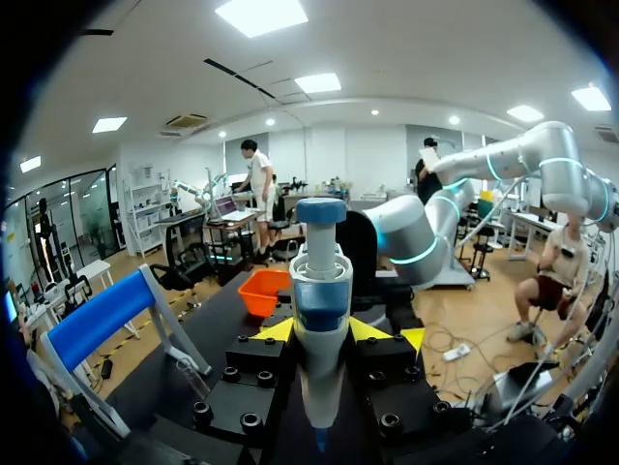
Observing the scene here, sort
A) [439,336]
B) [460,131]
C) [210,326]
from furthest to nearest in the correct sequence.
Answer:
[460,131], [439,336], [210,326]

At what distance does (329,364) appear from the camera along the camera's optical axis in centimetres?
10.9

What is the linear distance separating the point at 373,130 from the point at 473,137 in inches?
114.20

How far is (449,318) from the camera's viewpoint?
1464mm

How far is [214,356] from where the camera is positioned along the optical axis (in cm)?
41.3

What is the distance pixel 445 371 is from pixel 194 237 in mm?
2126

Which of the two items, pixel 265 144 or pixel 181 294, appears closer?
pixel 181 294

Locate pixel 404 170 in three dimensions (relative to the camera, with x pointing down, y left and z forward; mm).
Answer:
(-1835, -2171, 4683)

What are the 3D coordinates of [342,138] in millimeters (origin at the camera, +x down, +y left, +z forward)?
(-2559, -578, 4573)

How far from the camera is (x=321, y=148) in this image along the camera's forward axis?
475.3 centimetres

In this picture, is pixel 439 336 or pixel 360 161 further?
pixel 360 161

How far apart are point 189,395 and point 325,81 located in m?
3.336

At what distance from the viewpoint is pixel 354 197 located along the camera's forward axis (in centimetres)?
512.6

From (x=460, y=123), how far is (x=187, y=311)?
19.490ft

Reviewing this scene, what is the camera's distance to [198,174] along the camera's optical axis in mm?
4862

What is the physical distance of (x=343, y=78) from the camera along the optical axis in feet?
7.495

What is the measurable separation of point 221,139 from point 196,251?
4.914m

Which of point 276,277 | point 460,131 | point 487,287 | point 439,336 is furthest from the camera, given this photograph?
point 460,131

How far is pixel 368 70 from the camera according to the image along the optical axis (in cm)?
196.4

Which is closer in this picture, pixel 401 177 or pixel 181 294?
pixel 181 294

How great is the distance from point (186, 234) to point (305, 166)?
435.9 centimetres

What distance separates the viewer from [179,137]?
141.94 inches

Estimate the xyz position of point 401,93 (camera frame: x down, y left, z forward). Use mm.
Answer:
(-2531, -1404, 2612)
